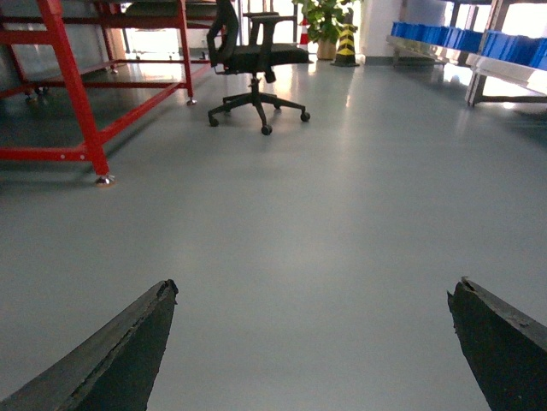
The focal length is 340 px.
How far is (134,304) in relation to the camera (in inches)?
3.46

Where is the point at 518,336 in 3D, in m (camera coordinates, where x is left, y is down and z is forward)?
(-0.052, 0.026, 0.073)

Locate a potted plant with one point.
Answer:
(323, 21)

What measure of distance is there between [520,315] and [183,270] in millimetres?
983

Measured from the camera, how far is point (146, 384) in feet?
0.282

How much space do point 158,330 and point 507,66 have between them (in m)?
2.510

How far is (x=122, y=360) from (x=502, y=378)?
8.7 centimetres

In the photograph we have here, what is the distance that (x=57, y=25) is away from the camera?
1126 millimetres

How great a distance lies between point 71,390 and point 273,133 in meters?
2.035

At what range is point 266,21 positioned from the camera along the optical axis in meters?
1.769

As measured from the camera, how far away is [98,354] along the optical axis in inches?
2.77

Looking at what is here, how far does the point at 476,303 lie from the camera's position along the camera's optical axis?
0.086 meters

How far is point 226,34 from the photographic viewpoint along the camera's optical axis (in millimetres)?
1854

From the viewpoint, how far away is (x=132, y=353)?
0.079 metres

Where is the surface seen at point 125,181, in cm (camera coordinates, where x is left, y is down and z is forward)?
(67.0, -14.4, 148.6)
